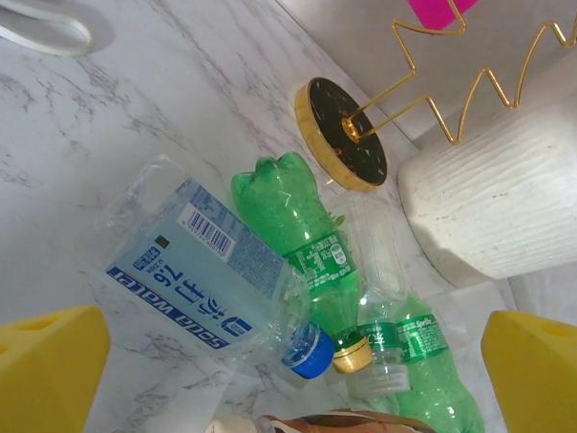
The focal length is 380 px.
- Could you estimate how far the spot at pixel <426, 284> is from the camera? Use cm. Digits only.
= 48.0
- From where this photo was taken, how far away is the spot at pixel <19, 398>? Use cm. Digits only.
= 6.7
- Is the brown bottle at <336, 428> or the blue-label bottle at <192, 265> the nearer one?
= blue-label bottle
- Find the real distance, not the image one, between the blue-label bottle at <192, 265> and the brown bottle at <336, 428>. Use cm. Digits only.
= 12.9
- Estimate the extra distance from the camera to the spot at pixel <229, 40> compared with the spot at pixel <32, 362>. Use cm. Digits only.
= 31.6
